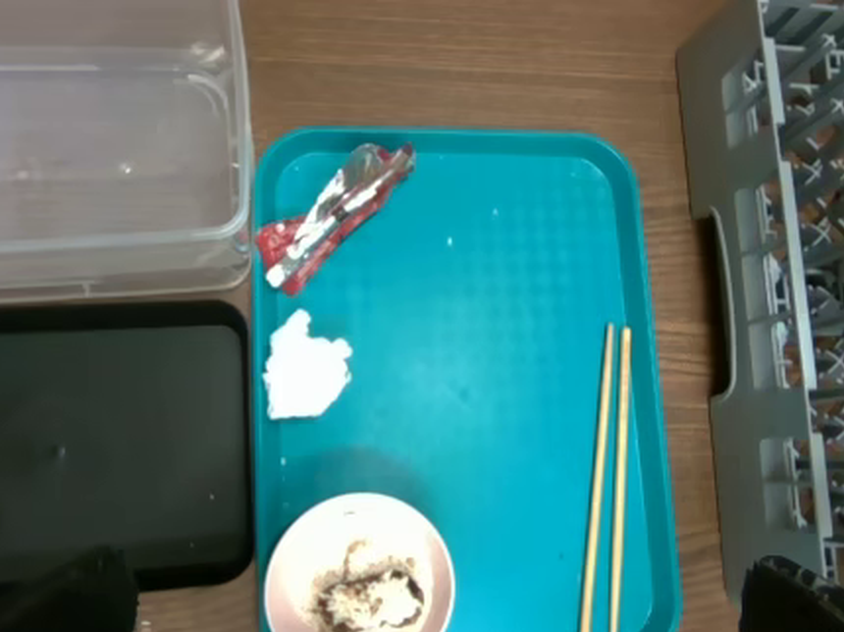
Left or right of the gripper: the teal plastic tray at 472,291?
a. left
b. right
b. right
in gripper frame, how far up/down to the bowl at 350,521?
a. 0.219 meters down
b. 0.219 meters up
a. 0.219 meters down
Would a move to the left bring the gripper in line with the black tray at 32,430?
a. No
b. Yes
b. Yes
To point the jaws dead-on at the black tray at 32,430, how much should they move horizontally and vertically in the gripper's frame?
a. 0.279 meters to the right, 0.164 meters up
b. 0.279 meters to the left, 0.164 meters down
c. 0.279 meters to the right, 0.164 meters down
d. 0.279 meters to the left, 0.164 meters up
b. 0.279 meters to the left, 0.164 meters down
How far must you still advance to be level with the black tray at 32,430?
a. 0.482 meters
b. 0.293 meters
b. 0.293 meters
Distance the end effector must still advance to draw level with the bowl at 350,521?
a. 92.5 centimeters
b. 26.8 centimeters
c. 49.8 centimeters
b. 26.8 centimeters
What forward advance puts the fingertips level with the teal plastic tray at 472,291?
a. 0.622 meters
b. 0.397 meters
b. 0.397 meters
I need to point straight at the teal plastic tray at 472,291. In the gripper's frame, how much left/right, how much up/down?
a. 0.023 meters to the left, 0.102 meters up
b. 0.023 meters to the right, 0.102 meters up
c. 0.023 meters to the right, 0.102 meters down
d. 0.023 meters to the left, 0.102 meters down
c. 0.023 meters to the right, 0.102 meters down
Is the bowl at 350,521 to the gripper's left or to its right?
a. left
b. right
a. left
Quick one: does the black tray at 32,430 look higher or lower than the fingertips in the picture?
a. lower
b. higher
b. higher
